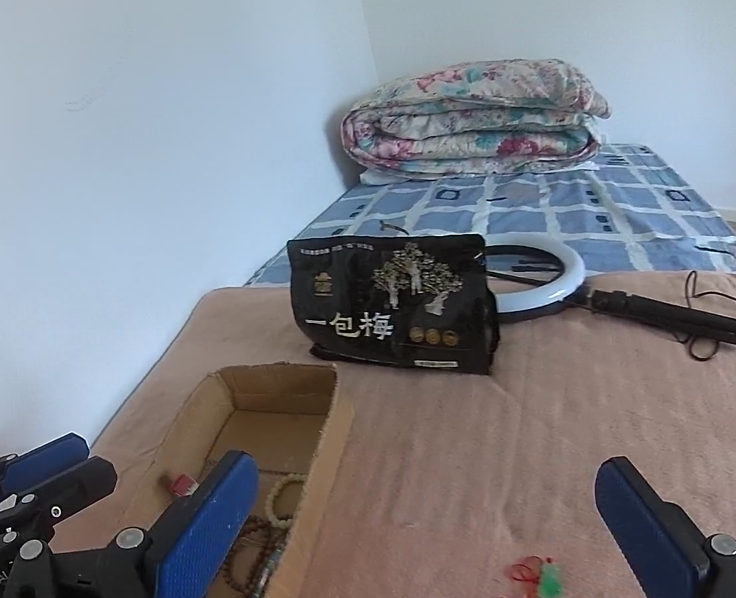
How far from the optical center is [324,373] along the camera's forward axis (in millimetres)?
392

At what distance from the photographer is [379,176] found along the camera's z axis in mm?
1166

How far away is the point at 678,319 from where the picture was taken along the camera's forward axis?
37.5 cm

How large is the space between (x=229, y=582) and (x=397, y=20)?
1678mm

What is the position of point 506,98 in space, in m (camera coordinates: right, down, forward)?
(0.336, -0.525, 0.918)

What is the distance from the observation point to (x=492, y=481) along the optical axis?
0.993ft

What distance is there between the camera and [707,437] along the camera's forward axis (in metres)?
0.26

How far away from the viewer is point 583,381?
0.37 metres

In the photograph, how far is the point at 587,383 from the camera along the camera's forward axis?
36.5cm

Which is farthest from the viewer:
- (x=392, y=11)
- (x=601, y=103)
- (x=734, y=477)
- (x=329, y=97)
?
(x=392, y=11)

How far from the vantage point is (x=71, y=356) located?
18.35 inches

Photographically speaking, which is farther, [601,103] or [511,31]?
[511,31]

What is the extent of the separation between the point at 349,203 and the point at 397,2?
89.7 centimetres

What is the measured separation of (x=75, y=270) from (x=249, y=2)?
2.389 ft

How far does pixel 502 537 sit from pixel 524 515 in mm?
26

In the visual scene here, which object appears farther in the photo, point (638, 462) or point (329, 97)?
point (329, 97)

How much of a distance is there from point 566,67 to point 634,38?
582 millimetres

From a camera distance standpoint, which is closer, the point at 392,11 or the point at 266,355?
the point at 266,355

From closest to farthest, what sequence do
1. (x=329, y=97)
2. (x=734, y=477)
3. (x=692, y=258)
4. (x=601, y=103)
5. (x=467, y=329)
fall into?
(x=734, y=477), (x=467, y=329), (x=692, y=258), (x=601, y=103), (x=329, y=97)

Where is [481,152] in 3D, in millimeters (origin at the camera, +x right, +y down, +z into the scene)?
(299, -407, 1041)

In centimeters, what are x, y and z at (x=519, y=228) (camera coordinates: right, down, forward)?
(28.8, -14.0, 74.1)

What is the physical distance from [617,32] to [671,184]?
2.333 feet

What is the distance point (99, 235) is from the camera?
51.5cm
